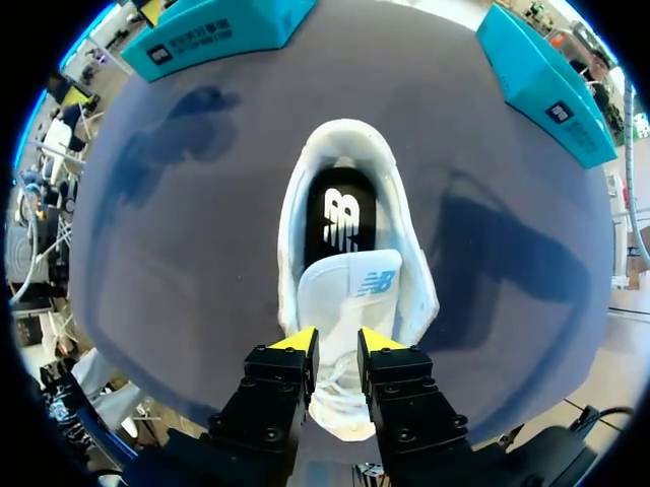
Question: Please tell me the depth of the white shoe near (289, 202) as seen from the camera. In cm, please. Return JSON.
Answer: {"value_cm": 13}

Question: Please tell me the depth of the tabletop near (173, 254) as seen from the camera. In cm, please. Return JSON.
Answer: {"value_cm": 21}

Question: Please tell me the depth of the spot at pixel (488, 126) as seen from the camera. In cm, please. Return JSON.
Answer: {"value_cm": 22}

Question: Please tell me the depth of the black insole near (341, 219) as seen from the camera. In cm, please. Return JSON.
Answer: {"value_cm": 17}

Question: Please tell me the depth of the spot at pixel (485, 217) as seen from the camera. In cm, please. Return JSON.
Answer: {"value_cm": 22}

